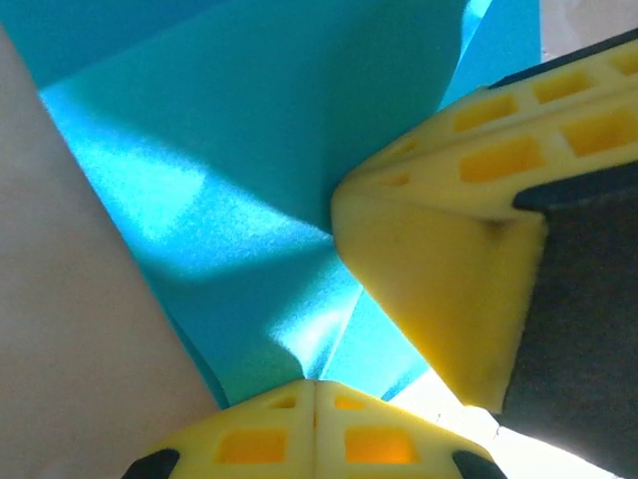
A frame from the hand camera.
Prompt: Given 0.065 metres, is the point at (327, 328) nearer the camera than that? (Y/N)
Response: N

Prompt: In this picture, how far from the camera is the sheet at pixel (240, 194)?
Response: I'd estimate 0.07 metres.

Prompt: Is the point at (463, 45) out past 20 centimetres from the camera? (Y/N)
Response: N

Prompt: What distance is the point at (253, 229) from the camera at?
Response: About 0.07 metres from the camera.

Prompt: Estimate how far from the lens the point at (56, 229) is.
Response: Roughly 0.06 metres.

